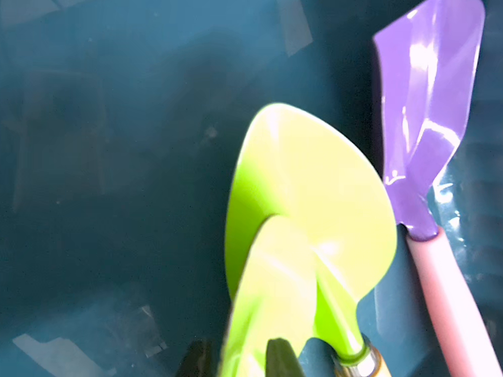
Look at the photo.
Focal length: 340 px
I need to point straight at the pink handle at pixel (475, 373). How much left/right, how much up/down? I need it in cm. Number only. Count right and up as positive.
12.4, -8.3
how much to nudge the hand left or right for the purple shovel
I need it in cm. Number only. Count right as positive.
7.4
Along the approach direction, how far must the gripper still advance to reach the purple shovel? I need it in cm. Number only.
7.3
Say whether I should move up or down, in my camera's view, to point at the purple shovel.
up
